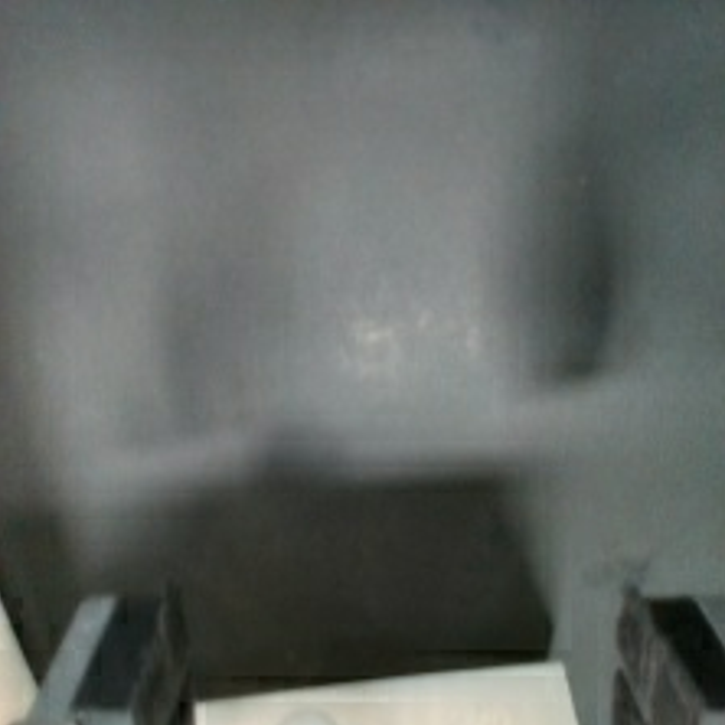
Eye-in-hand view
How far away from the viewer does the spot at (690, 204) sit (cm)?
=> 8.1 centimeters
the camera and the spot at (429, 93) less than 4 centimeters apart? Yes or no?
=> no
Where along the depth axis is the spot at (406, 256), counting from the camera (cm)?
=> 8.1 centimeters
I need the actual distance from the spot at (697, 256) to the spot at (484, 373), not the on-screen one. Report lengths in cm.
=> 3.6 centimeters
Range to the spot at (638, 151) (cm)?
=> 7.7 centimeters
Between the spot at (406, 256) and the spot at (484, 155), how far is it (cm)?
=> 1.4 centimeters
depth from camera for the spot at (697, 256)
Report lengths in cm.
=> 8.4 centimeters
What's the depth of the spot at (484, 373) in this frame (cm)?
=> 9.0 centimeters
